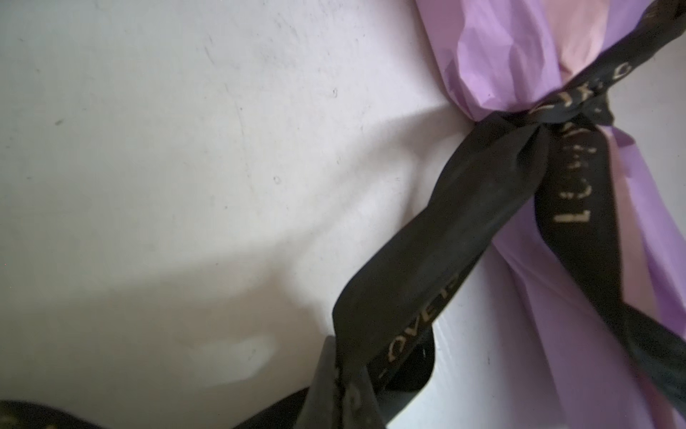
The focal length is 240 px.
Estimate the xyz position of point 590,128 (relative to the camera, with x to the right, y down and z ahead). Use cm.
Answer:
(10.2, -3.3, 9.8)

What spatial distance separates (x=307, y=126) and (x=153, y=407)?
0.386ft

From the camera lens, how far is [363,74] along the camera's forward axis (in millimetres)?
124

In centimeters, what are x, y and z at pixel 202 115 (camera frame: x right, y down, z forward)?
(-5.8, -3.8, 9.9)

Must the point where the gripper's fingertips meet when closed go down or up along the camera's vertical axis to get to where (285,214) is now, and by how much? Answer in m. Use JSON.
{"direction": "up", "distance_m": 0.051}

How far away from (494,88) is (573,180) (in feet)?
0.17

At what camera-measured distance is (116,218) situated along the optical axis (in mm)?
86

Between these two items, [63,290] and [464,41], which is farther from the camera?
[464,41]

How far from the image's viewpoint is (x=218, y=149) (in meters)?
0.10

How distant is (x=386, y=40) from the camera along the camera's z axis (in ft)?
0.43

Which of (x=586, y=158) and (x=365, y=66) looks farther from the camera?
(x=365, y=66)

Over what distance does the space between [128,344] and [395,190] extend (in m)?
0.12

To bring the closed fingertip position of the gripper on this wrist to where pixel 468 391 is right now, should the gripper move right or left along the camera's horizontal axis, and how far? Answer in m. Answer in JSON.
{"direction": "right", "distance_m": 0.068}

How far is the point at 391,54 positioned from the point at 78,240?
0.16 meters

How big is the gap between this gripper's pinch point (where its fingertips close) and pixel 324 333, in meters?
0.02

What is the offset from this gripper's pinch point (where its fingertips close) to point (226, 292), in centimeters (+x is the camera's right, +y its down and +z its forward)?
(-4.6, -2.2, 0.2)

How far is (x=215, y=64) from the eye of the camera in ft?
0.34

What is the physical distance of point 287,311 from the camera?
4.09 inches

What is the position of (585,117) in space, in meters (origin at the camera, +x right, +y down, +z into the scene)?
(0.102, -0.038, 0.100)

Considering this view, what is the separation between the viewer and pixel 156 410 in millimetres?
85

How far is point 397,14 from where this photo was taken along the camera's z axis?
0.14m

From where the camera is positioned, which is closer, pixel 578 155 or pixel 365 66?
pixel 578 155

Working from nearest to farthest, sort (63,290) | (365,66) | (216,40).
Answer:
(63,290), (216,40), (365,66)

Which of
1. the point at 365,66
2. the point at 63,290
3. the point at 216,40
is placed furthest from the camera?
the point at 365,66

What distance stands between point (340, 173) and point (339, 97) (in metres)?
0.04

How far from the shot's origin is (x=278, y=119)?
0.355 ft

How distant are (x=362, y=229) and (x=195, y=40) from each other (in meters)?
0.11
